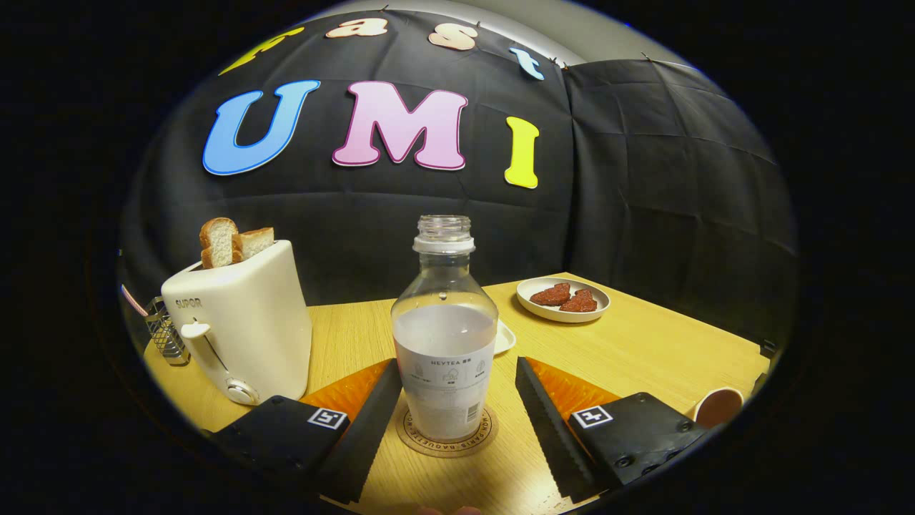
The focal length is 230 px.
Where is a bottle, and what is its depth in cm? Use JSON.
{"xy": [444, 336], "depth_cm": 10.7}
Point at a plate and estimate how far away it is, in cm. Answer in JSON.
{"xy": [540, 309], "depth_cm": 38.4}
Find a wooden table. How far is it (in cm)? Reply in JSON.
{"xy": [643, 350], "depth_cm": 25.9}
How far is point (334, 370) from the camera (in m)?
0.227
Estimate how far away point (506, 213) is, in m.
0.712
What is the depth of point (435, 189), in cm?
55.6
